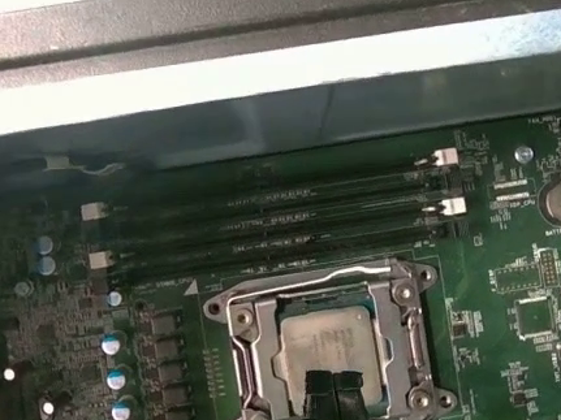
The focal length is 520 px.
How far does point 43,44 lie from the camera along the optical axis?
7.8 cm

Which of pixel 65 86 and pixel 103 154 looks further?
pixel 103 154

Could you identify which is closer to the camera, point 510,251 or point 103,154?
point 103,154

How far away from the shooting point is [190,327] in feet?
0.750

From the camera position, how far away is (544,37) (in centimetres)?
7.8

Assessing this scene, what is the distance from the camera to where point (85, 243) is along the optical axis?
0.229 meters

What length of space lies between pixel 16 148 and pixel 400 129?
0.146 m

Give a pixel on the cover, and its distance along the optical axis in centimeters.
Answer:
(264, 343), 22.1 centimeters

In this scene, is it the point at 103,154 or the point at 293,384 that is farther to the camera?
the point at 293,384

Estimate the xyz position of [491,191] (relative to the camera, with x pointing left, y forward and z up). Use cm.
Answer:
(-9.4, 22.6, 0.8)

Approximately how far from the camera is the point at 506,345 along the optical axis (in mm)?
225

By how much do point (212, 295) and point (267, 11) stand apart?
16.7 centimetres

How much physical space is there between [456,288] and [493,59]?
16.4cm

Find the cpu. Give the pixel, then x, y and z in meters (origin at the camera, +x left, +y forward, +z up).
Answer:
(322, 346), at (-0.018, 0.219, -0.057)

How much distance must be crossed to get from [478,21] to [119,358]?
0.204m

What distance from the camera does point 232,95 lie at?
0.261ft

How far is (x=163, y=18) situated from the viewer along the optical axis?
0.078 metres

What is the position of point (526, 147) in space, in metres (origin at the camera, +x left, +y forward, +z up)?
(-0.109, 0.223, 0.028)

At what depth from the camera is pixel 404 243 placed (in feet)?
0.736
